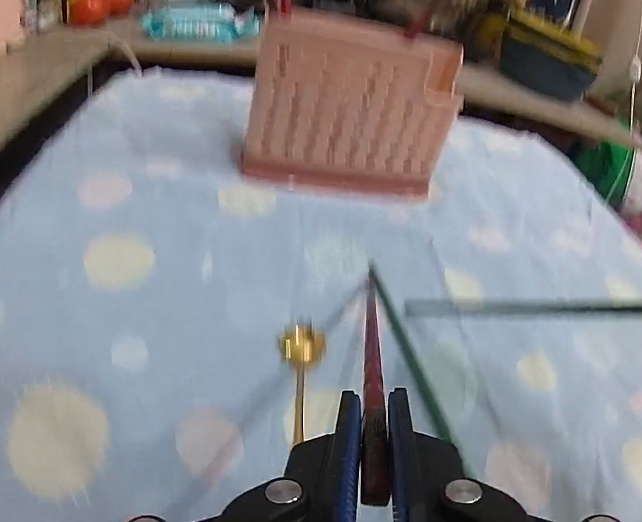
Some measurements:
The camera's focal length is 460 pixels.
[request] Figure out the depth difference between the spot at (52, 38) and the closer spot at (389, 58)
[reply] Looks like 22.1 cm.
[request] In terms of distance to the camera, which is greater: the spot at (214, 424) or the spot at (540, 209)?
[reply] The spot at (540, 209), it's more distant.
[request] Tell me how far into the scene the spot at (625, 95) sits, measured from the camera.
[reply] Close to 111.8 cm.
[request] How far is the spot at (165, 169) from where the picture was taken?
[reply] About 37.9 cm.
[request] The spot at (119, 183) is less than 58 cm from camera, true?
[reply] Yep.
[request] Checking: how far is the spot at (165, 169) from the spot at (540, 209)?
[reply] About 39.3 cm, straight-line.
